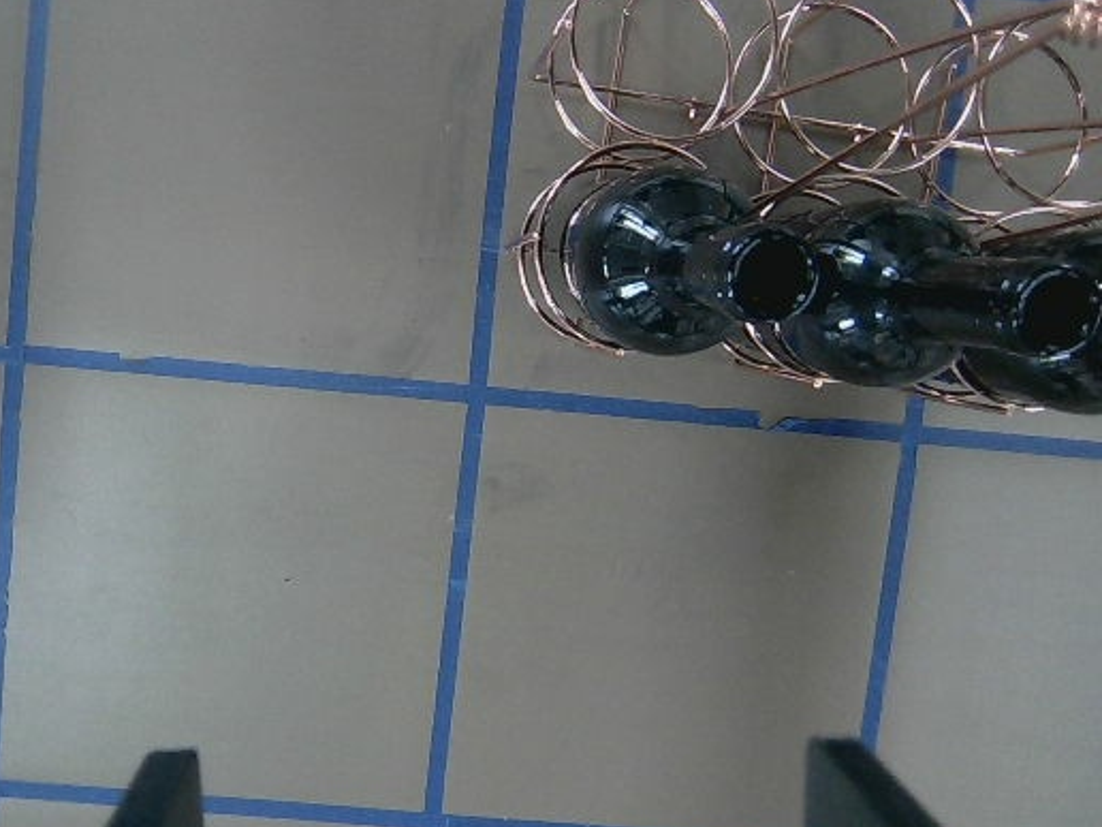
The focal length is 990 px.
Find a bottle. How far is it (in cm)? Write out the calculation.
Position in the image: (667, 270)
Opposite edges: (653, 170), (721, 341)
Apparent size = √((721 − 653)² + (341 − 170)²) = 184 px
Actual size ≈ 6.7 cm
Depth = focal length × actual size ÷ apparent size = 990 × 6.7 ÷ 184 = 36.0 cm
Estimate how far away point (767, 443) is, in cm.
53.5
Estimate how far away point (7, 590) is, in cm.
53.4
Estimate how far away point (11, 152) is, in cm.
51.3
